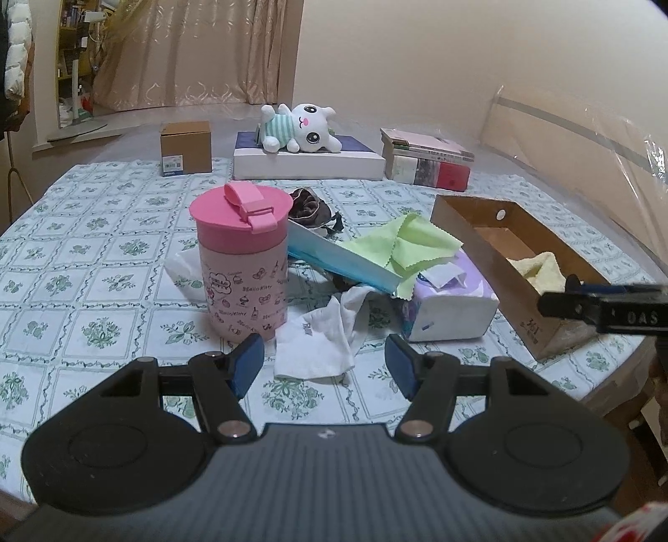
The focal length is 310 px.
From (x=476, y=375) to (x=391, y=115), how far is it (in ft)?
5.58

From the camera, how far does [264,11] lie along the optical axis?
1548 millimetres

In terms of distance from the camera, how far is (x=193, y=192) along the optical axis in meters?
0.58

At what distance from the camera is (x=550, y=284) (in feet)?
1.21

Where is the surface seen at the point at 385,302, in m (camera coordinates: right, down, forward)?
(0.072, 0.046, 0.369)

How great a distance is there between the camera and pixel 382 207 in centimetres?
60.6

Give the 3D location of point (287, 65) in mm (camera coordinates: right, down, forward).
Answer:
(-210, -1104, 1470)

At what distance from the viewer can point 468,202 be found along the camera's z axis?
54.9cm

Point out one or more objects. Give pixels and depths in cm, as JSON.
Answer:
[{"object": "crumpled white cloth", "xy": [320, 341], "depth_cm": 30.7}, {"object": "pink lidded plastic cup", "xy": [243, 258], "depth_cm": 24.7}]

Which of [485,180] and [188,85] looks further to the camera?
[188,85]

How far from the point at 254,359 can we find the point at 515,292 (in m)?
0.35

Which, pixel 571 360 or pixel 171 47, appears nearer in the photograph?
pixel 571 360

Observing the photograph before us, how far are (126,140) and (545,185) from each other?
172.8 cm

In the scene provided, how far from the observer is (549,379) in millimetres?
278

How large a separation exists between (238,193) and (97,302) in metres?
0.23

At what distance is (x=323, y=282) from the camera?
394 mm

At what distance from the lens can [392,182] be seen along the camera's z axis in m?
0.72

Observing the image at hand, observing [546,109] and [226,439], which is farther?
[546,109]
